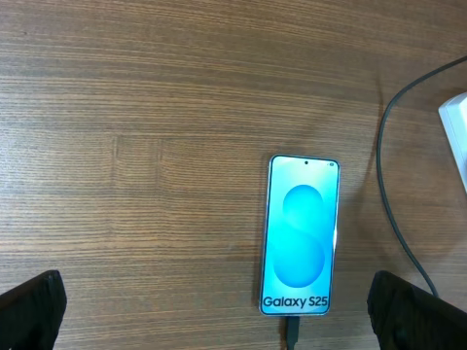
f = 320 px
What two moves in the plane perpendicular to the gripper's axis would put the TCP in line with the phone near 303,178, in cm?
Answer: 8 centimetres to the right, then 6 centimetres down
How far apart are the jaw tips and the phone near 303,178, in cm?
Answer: approximately 21 centimetres
